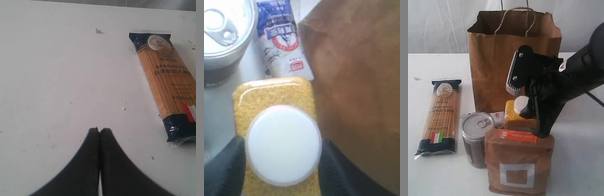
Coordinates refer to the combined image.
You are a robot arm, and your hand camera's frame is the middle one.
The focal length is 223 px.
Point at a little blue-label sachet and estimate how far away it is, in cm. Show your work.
Position in the image: (279, 40)
Endpoints: (259, 46), (299, 36)
Size in pixels = sqrt((299 - 259)^2 + (46 - 36)^2) = 41 px
Physical size ≈ 4.9 cm
Depth = focal length * physical size / size in pixels = 223 * 4.9 / 41 = 26.7 cm
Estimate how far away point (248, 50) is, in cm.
29.1
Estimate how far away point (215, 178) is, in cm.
7.7
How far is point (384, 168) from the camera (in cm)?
17.7
